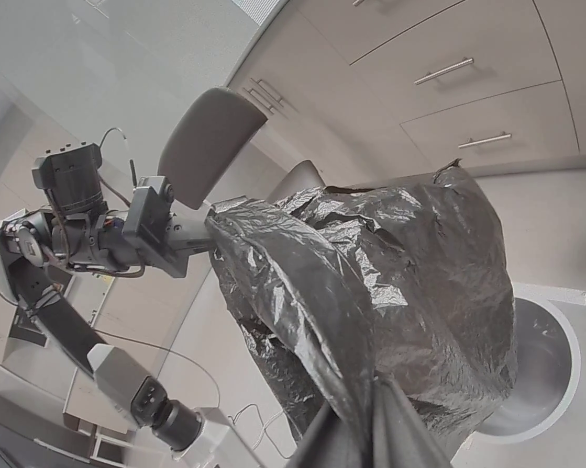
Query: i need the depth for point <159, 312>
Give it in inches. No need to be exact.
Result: 100 inches
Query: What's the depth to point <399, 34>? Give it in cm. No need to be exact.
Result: 47 centimetres
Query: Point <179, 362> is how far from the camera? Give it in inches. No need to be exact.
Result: 87 inches
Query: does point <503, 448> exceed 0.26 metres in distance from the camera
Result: yes
